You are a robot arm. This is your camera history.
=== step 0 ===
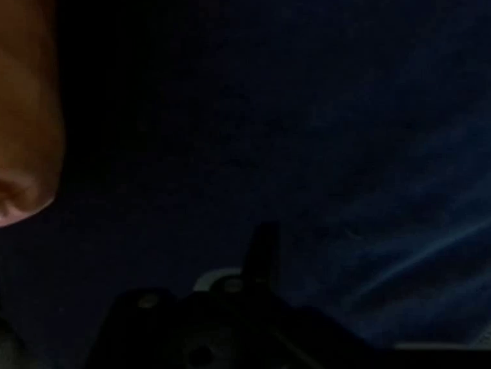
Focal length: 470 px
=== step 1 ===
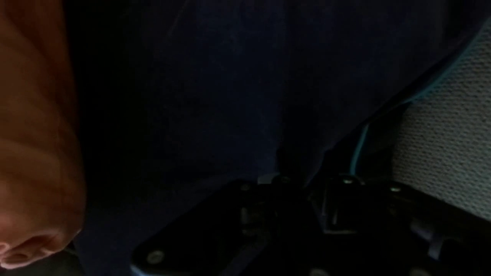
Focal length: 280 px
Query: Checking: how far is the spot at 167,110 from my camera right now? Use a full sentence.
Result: The distance from the camera to the spot at 167,110 is 0.170 meters.
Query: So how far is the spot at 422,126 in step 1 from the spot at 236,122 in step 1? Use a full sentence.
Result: Taking depth into account, the spot at 422,126 in step 1 and the spot at 236,122 in step 1 are 0.111 meters apart.
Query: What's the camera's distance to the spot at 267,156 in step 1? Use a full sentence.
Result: The spot at 267,156 in step 1 sits 0.168 meters from the camera.
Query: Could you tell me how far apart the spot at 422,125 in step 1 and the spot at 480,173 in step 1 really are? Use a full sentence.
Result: A straight line from the spot at 422,125 in step 1 to the spot at 480,173 in step 1 would be 0.043 meters long.
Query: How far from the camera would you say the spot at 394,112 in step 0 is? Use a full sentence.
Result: The camera sees the spot at 394,112 in step 0 at a depth of 0.172 meters.
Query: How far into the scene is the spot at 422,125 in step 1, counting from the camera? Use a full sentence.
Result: Measured from the camera, the spot at 422,125 in step 1 is 0.169 meters away.
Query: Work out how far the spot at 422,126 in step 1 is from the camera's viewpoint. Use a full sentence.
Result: The camera is separated from the spot at 422,126 in step 1 by 0.169 meters.
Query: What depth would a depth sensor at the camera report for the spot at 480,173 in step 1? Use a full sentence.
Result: The spot at 480,173 in step 1 has a depth from the camera of 0.165 meters.
